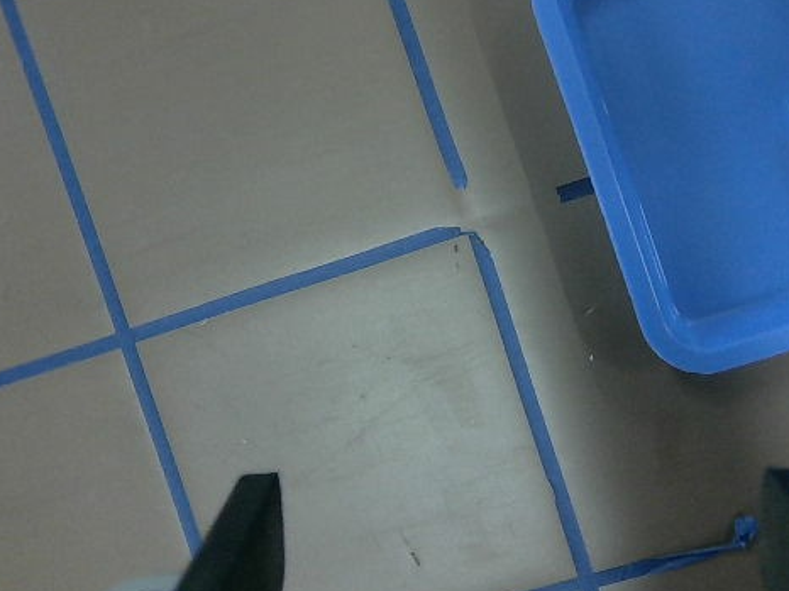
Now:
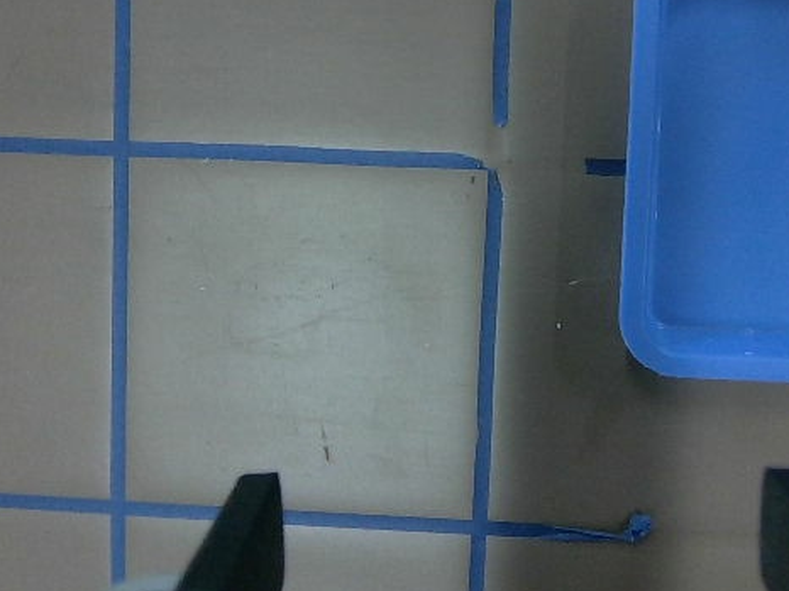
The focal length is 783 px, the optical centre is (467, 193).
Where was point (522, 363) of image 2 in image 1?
[569, 406]
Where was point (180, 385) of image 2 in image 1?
hidden
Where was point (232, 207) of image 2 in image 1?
[244, 355]
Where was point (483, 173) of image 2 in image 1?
[463, 238]
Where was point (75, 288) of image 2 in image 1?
[130, 482]
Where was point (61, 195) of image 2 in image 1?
[88, 400]
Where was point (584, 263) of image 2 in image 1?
[592, 288]
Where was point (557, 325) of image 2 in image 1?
[590, 358]
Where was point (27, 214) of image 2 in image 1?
[64, 428]
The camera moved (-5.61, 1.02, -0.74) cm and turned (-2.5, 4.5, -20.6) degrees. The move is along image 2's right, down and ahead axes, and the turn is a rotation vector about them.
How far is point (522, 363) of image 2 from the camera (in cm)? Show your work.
Match in image 1: (569, 406)
Lens distortion: small
Without the rotation = (569, 406) rotated by (2.5, -4.5, 20.6) degrees = (433, 381)
Disparity in x = 433 − 522 = -89 px
Pixels from centre = 433 − 467 = -34 px
Depth = (focal length × move right − pixels from centre × move ahead) / disparity = (783 × (-5.61) − (-34) × (-0.74)) / (-89) = (-4392.63 − 25.16) / (-89) = -4417.79 / (-89) = 49.6 cm
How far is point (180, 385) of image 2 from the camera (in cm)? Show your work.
Match in image 1: hidden, so can't triangulate
Estimated depth ≈ 51.7 cm
